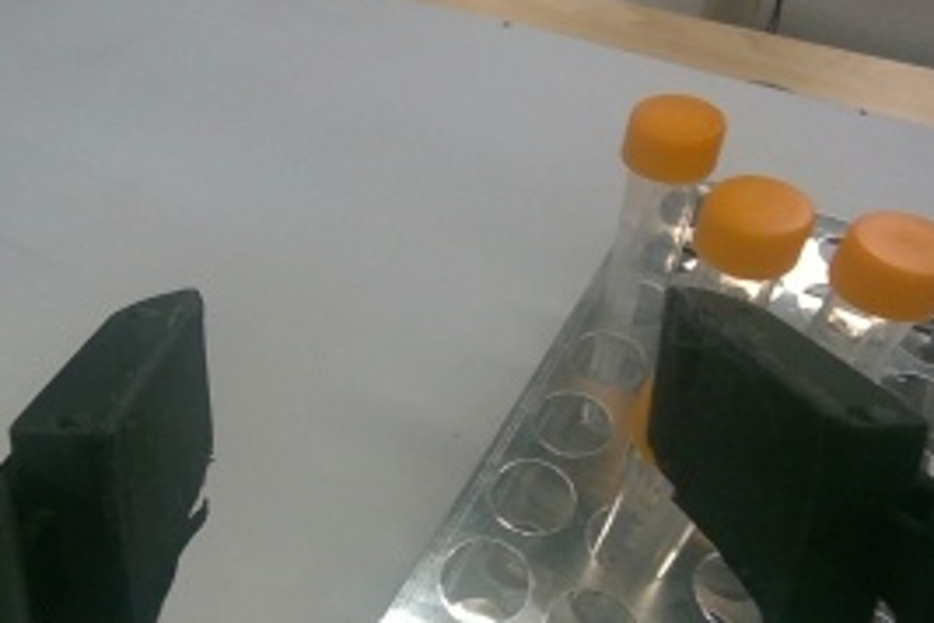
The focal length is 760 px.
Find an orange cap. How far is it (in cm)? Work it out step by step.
Pixel: (900, 257)
Edges: (872, 314), (921, 217)
Size in pixels = sqrt((921 - 872)^2 + (314 - 217)^2) = 109 px
Actual size ≈ 2.1 cm
Depth = focal length * actual size / size in pixels = 760 * 2.1 / 109 = 14.6 cm
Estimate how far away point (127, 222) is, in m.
0.353
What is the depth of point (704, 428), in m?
0.090
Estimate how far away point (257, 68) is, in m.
0.437
